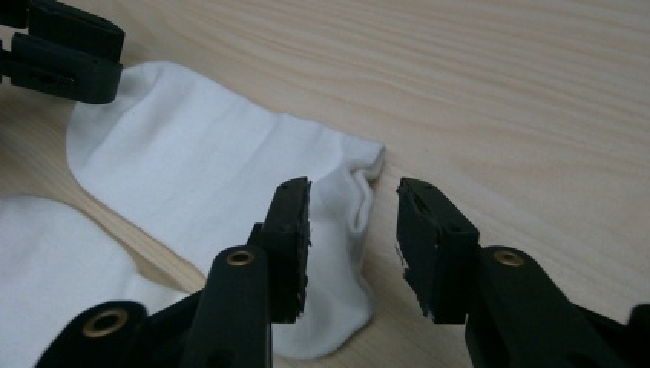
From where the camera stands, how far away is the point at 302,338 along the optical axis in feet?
0.39

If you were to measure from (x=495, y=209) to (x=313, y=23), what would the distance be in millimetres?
148

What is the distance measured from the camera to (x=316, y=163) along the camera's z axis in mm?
149

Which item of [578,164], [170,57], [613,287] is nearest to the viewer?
[613,287]

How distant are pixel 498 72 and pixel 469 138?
0.04 meters

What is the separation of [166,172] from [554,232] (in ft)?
0.56

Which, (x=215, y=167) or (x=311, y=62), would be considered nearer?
(x=215, y=167)

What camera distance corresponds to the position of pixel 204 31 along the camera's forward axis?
0.21 meters

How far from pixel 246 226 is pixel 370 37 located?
0.13 meters

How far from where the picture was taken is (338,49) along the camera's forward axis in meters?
0.19

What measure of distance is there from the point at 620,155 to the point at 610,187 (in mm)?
17

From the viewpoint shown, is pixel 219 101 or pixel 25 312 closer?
pixel 25 312

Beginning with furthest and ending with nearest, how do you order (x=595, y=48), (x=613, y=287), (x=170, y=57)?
(x=170, y=57) → (x=595, y=48) → (x=613, y=287)

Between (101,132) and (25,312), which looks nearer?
(25,312)

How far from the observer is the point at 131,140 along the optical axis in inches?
6.89

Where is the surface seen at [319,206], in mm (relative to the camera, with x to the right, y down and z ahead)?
(-2, 9, 131)

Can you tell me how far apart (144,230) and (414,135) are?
129 millimetres

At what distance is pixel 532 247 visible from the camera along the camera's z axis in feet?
0.40

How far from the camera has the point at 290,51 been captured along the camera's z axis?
0.629ft

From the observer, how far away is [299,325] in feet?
0.40

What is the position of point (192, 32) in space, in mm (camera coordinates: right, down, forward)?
(-85, -97, 212)

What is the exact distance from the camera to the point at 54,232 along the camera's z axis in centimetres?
14.9

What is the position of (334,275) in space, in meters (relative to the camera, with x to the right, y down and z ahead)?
(0.004, 0.035, 0.128)
